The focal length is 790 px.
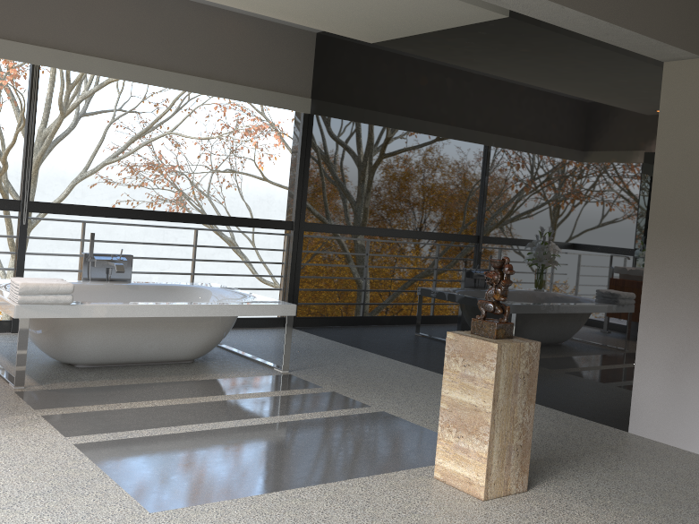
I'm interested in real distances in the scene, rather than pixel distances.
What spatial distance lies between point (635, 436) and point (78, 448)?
320 cm

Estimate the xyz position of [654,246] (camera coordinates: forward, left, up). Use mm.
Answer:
(4821, -1881, 93)

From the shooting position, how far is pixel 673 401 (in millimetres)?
4695

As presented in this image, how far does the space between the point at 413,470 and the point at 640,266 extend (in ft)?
6.81

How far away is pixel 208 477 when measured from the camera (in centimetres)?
354

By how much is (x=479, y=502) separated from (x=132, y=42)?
5.13 meters

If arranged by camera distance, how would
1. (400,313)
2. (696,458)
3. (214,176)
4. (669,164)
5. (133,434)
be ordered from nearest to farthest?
(133,434) < (696,458) < (669,164) < (400,313) < (214,176)

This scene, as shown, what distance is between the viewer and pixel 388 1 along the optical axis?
575 cm

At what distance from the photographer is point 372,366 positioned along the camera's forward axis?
6.41 meters

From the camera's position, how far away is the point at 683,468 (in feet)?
13.9

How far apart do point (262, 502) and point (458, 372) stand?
104 cm

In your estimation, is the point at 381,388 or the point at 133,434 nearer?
the point at 133,434

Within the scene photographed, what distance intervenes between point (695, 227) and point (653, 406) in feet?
3.66

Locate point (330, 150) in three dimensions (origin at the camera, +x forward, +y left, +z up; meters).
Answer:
(7.69, 0.18, 1.08)

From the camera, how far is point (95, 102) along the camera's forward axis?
8441 mm

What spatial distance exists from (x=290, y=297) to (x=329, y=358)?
1629 millimetres

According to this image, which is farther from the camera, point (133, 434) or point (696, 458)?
point (696, 458)

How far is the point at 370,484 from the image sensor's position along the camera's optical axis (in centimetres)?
362

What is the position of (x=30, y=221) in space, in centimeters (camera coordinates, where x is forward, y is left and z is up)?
(1903, 752, 96)

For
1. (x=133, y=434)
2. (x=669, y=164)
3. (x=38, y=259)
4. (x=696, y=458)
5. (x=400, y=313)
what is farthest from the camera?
(x=38, y=259)

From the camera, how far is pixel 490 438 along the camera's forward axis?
349 centimetres

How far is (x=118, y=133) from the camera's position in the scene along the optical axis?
28.1ft
